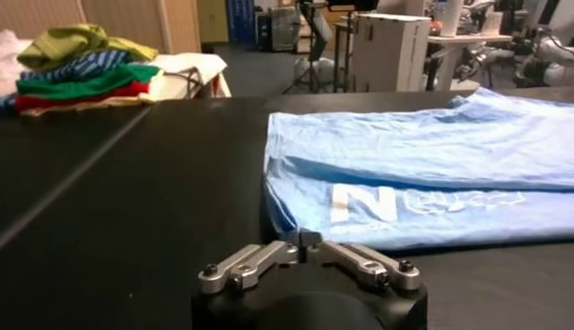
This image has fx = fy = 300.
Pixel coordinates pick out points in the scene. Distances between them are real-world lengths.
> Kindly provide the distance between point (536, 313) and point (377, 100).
0.426 meters
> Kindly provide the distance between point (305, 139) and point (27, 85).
0.524 meters
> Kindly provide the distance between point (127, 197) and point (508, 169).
0.414 meters
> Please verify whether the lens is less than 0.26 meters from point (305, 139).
No
